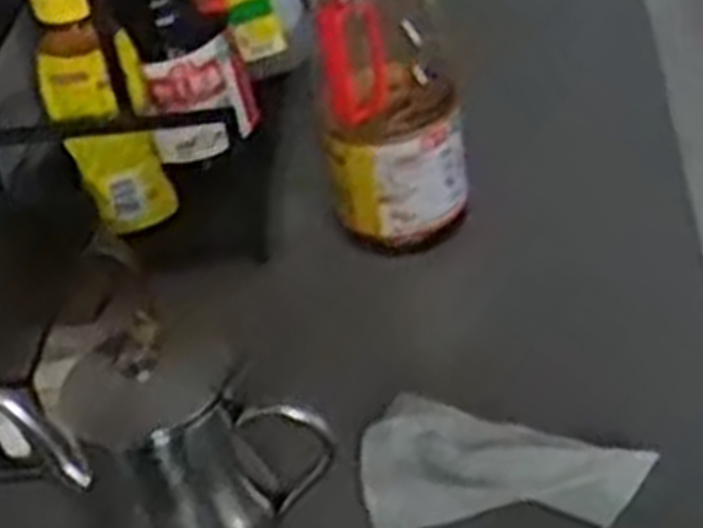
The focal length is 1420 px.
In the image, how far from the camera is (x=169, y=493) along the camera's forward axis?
861mm

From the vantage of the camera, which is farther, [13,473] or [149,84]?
[149,84]

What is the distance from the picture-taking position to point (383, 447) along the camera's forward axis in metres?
0.965

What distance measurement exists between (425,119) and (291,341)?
244mm

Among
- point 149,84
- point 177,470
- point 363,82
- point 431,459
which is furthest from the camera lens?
point 149,84

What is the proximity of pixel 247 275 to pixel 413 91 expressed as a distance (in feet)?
0.748

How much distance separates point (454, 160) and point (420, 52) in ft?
0.291

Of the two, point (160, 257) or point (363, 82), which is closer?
point (363, 82)

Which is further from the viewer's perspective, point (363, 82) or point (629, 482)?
point (363, 82)

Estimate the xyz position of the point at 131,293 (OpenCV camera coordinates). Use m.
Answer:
(-0.162, 0.022, 1.068)

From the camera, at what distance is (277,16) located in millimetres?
1342

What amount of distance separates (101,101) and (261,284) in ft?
0.668

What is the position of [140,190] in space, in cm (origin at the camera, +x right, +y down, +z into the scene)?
(-17.1, -6.0, 117.9)

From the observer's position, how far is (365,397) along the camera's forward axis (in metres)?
1.260

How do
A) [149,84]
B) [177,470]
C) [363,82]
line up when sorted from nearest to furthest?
1. [177,470]
2. [363,82]
3. [149,84]

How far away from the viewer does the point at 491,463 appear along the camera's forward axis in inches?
37.13

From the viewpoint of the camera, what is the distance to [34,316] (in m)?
1.058

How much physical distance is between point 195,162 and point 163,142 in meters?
0.034

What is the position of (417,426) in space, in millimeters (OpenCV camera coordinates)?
(45, 111, 972)

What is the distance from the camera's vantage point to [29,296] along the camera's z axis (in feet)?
3.508

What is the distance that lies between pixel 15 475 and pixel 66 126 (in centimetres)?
30.4

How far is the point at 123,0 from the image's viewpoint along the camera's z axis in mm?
1172

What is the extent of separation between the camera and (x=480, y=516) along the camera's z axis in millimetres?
907
